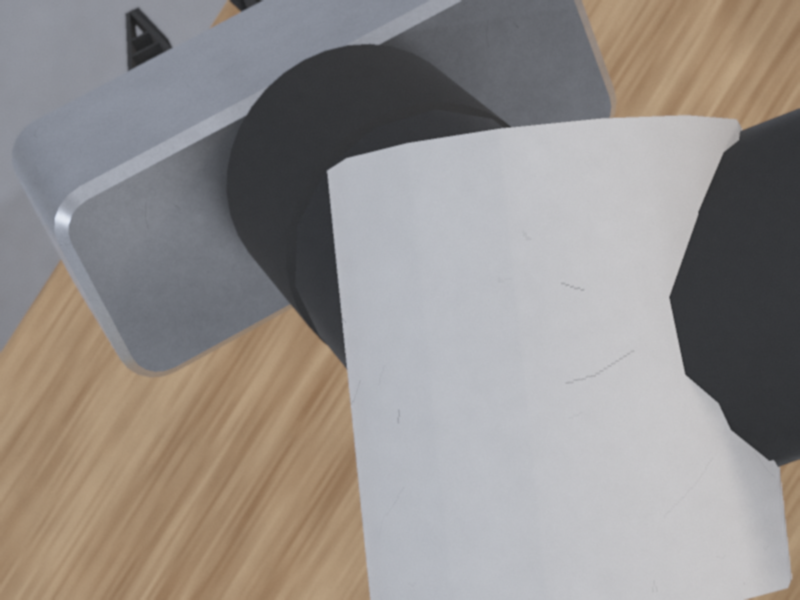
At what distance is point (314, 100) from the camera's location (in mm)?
491

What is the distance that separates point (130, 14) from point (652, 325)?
313 millimetres

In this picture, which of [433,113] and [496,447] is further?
[433,113]

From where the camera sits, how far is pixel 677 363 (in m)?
0.389

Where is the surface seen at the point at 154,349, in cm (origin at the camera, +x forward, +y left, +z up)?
(52.8, 5.9, -1.2)

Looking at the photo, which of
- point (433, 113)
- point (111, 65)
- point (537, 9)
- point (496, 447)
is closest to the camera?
point (496, 447)

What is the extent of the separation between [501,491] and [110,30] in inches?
49.59

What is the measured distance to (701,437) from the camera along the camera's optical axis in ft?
1.281

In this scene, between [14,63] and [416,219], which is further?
[14,63]

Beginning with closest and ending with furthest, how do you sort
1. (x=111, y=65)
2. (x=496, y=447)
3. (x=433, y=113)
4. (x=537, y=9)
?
(x=496, y=447) < (x=433, y=113) < (x=537, y=9) < (x=111, y=65)

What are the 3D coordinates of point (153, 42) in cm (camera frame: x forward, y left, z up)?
(64.2, 7.2, 7.5)

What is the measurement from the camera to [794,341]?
1.270 ft

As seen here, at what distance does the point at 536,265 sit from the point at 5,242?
4.103 feet

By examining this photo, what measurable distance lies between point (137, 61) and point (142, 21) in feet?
0.080

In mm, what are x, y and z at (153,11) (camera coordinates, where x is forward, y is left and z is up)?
(1604, 180, 210)

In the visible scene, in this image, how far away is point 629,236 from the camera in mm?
387

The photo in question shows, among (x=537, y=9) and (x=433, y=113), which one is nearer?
(x=433, y=113)

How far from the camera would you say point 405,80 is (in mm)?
489

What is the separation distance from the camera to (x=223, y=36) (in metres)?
0.550

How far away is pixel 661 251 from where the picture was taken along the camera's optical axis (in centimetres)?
39.0

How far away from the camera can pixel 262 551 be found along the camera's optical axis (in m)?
0.771
